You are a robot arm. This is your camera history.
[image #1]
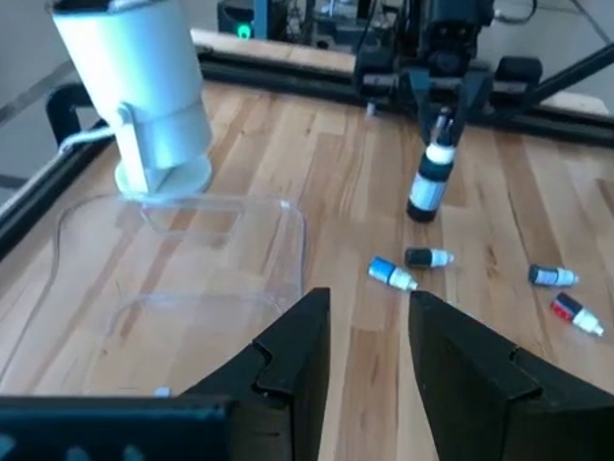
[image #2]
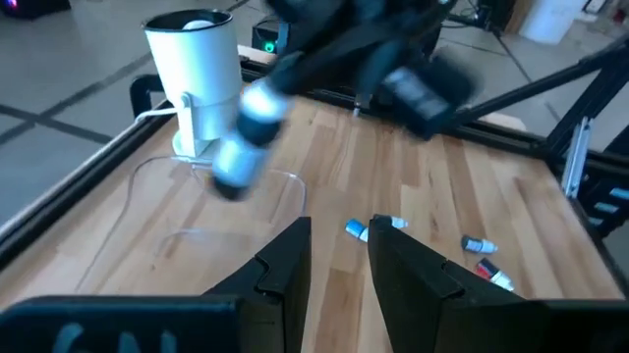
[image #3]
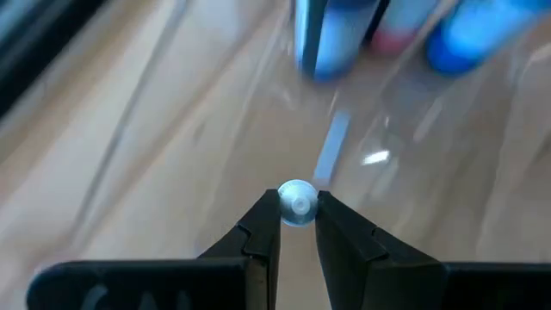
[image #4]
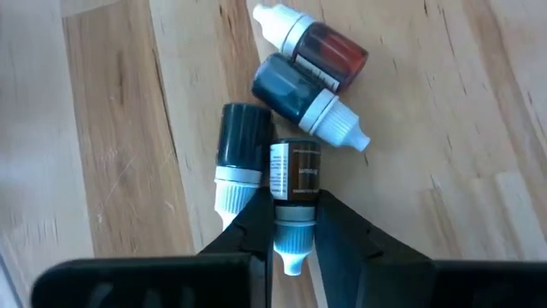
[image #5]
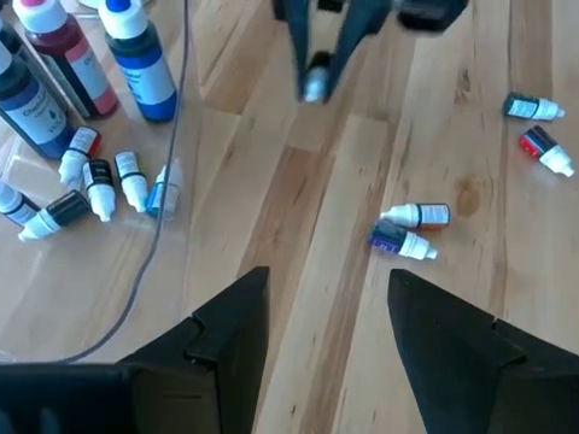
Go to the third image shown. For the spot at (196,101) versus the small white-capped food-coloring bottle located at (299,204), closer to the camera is the small white-capped food-coloring bottle located at (299,204).
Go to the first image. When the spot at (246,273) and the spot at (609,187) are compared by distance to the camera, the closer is the spot at (246,273).
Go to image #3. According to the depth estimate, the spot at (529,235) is 15 cm from the camera.
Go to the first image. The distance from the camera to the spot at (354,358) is 36 cm.
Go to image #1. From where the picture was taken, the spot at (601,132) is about 65 cm away.
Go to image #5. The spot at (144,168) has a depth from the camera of 32 cm.
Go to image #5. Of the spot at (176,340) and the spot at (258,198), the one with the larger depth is the spot at (258,198).
